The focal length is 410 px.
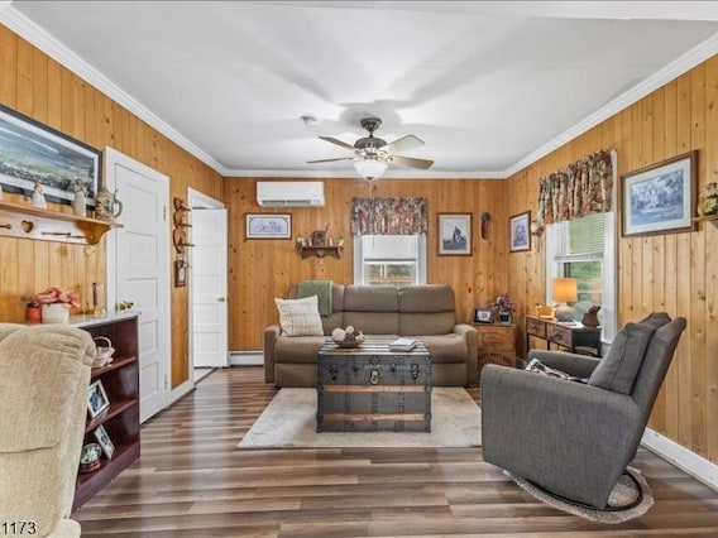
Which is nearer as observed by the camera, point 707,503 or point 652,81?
point 707,503

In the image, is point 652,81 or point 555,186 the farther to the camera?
point 555,186

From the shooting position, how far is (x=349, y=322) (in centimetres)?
513

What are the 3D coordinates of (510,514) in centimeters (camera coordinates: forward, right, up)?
(210, 79, -128)

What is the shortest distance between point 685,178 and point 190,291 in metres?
4.49

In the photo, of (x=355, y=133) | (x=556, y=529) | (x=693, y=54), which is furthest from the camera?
(x=355, y=133)

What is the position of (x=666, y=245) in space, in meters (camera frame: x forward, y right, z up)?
(2.66, 2.07, 0.16)

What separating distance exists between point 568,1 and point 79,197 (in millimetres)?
2799

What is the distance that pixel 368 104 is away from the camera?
3.24 m

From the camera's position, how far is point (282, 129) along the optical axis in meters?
3.87

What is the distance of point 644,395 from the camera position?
1.95m

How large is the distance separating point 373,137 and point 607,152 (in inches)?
77.6

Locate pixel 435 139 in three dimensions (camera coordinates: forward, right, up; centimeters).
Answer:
(412, 78, 132)

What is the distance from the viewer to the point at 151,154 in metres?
3.66

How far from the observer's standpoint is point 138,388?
287cm

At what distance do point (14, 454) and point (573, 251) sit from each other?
13.9ft

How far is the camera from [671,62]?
8.29 ft

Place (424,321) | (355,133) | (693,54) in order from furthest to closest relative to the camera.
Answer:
1. (424,321)
2. (355,133)
3. (693,54)

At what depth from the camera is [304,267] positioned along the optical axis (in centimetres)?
558

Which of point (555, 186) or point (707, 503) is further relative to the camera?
point (555, 186)

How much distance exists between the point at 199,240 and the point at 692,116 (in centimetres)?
517

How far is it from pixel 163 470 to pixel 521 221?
4.50 m

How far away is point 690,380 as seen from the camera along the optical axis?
2486 millimetres
